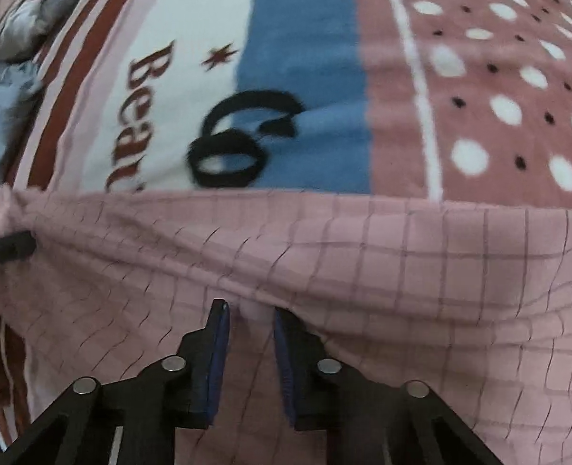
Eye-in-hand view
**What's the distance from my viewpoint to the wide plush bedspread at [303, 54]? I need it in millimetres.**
The camera is 153 mm from the wide plush bedspread at [303, 54].

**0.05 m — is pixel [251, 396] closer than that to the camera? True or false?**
false

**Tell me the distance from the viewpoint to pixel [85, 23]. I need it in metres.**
Estimated at 0.308 m.

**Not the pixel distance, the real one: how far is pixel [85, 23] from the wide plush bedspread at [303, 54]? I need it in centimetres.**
That's roughly 44.8 cm.

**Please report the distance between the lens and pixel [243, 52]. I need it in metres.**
0.168 m.

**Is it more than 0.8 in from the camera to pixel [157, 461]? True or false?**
true

